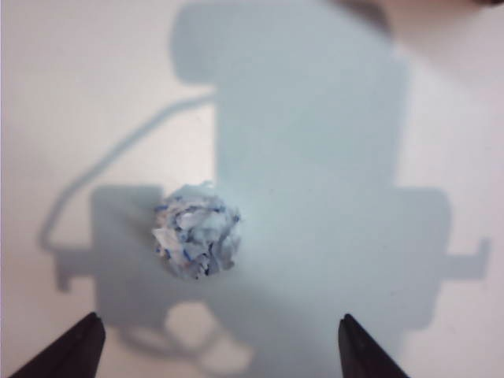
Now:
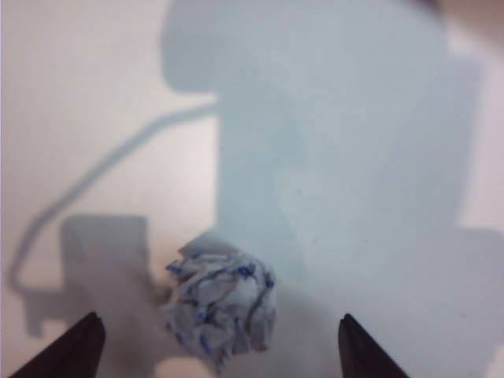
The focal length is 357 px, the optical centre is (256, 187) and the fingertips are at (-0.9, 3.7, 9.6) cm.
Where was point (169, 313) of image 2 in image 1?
[160, 233]
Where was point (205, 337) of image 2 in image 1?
[187, 250]
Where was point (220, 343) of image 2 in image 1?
[198, 255]
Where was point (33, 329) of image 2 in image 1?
[61, 285]
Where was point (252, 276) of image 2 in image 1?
[222, 212]
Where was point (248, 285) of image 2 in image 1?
[220, 217]
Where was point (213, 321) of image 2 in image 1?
[193, 240]
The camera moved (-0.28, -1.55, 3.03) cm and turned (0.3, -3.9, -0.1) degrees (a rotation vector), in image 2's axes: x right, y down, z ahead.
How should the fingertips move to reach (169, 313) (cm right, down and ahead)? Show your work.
Match in image 1: (160, 233)
Lens distortion: small
With the camera's turn undone = (160, 233) rotated by (-0.3, 3.9, 0.1) degrees = (185, 234)
Shift in y = 234 − 313 = -79 px
Pixels from centre = 234 − 187 = 47 px
Depth = (focal length × move down − pixels from centre × move ahead) / shift = (357 × (-1.55) − 47 × 3.03) / (-79) = (-553.35 − 142.41) / (-79) = -695.76 / (-79) = 8.8 cm
Right of the camera = (x − centre x) × depth / focal length = (169 − 256) × 8.8 / 357 = -2.1 cm
Down from the camera = (y − centre y) × depth / focal length = (313 − 187) × 8.8 / 357 = 3.1 cm
From the fingertips = (right, down, depth) − fingertips = (-2.1, 3.1, 8.8) − (-0.9, 3.7, 9.6) = (-1.2, -0.6, -0.8) cm
Between the fingers? yes
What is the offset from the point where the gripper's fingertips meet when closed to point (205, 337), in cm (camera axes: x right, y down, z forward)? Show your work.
Match in image 1: (187, 250)
Lens distortion: small
With the camera's turn undone = (187, 250) rotated by (-0.3, 3.9, 0.1) degrees = (212, 251)
Shift in y = 251 − 337 = -86 px
Pixels from centre = 251 − 187 = 64 px
Depth = (focal length × move down − pixels from centre × move ahead) / shift = (357 × (-1.55) − 64 × 3.03) / (-86) = (-553.35 − 193.92) / (-86) = -747.27 / (-86) = 8.7 cm
Right of the camera = (x − centre x) × depth / focal length = (205 − 256) × 8.7 / 357 = -1.2 cm
Down from the camera = (y − centre y) × depth / focal length = (337 − 187) × 8.7 / 357 = 3.7 cm
From the fingertips = (right, down, depth) − fingertips = (-1.2, 3.7, 8.7) − (-0.9, 3.7, 9.6) = (-0.3, 0.0, -0.9) cm
Between the fingers? yes
